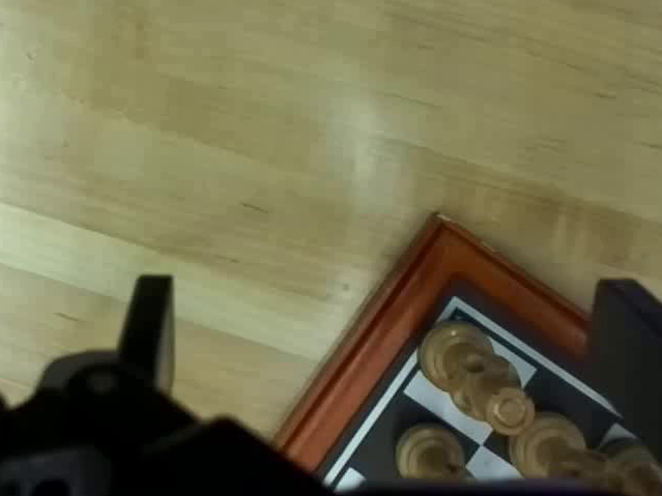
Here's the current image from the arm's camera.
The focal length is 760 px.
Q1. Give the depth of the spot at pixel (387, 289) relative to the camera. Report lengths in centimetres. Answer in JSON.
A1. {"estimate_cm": 33.7}

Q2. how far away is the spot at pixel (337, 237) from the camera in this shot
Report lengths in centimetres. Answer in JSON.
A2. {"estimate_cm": 34.3}

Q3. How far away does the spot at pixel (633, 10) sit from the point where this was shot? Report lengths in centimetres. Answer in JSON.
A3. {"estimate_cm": 34.6}

